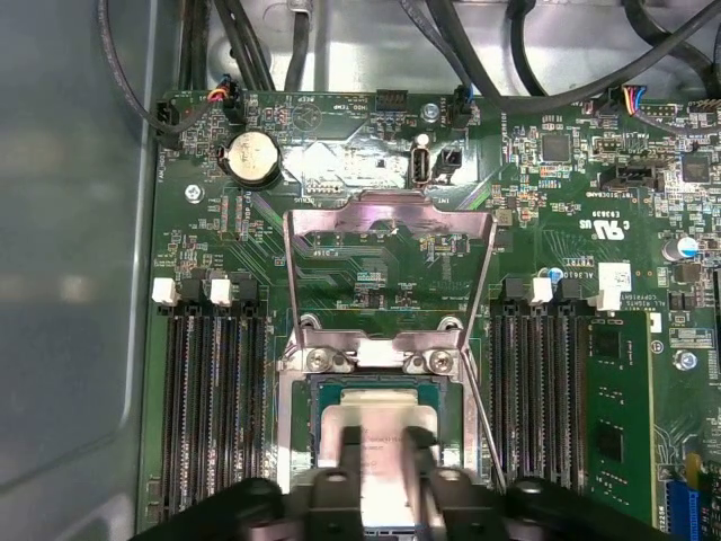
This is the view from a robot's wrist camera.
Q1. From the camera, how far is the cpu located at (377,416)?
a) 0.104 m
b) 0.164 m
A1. b

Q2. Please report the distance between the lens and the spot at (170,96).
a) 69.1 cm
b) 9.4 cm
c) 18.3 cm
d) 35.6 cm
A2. c

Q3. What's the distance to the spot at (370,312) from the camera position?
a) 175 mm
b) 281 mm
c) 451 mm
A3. a

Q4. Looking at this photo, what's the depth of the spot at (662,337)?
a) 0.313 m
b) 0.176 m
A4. b

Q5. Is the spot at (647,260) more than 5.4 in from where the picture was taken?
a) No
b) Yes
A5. b

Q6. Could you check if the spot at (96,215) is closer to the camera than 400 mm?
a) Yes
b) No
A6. a

